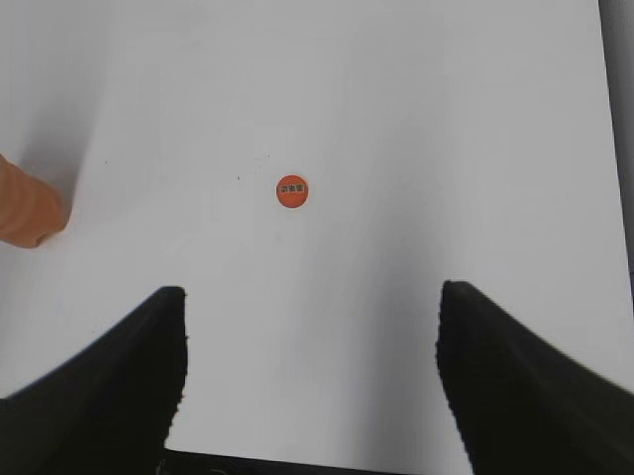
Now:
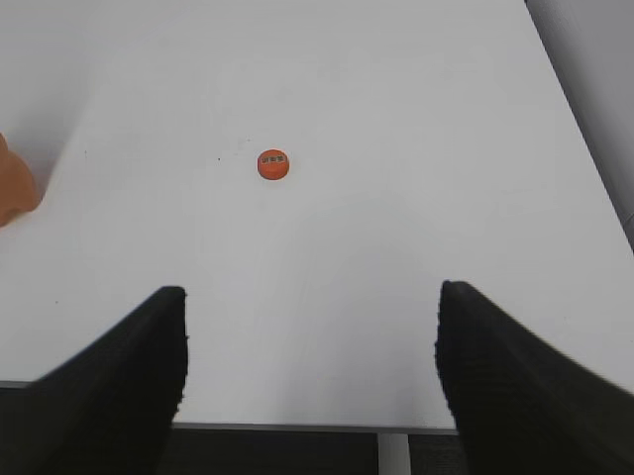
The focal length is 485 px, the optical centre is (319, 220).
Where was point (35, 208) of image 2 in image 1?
[63, 228]
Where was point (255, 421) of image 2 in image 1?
[264, 458]
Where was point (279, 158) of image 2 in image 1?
[298, 188]
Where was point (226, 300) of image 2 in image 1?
[242, 340]
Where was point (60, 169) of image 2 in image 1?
[83, 184]
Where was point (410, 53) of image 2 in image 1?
[449, 46]
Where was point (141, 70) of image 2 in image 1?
[157, 58]
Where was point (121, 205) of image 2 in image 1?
[144, 230]
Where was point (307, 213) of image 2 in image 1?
[322, 249]
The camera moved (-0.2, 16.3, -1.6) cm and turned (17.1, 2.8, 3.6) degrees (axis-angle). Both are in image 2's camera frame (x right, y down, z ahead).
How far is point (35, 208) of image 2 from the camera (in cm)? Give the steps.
Same point in image 1: (63, 228)
Lens distortion: small
Without the rotation = (63, 228) rotated by (-17.1, -2.8, -3.6) degrees = (22, 399)
Disparity in y = 399 − 208 = 191 px
Pixels from centre = 399 − 220 = 179 px
Depth = (focal length × move down − pixels from centre × move ahead) ÷ disparity = (485 × 16.3 − 179 × (-1.6)) ÷ 191 = (7905.5 − (-286.4)) ÷ 191 = 8191.9 ÷ 191 = 42.9 cm
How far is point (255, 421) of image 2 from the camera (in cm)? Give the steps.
Same point in image 1: (264, 458)
Lens distortion: small
Without the rotation = (264, 458) rotated by (-17.1, -2.8, -3.6) degrees = (248, 684)
Disparity in y = 684 − 421 = 263 px
Pixels from centre = 684 − 220 = 464 px
Depth = (focal length × move down − pixels from centre × move ahead) ÷ disparity = (485 × 16.3 − 464 × (-1.6)) ÷ 263 = (7905.5 − (-742.4)) ÷ 263 = 8647.9 ÷ 263 = 32.9 cm
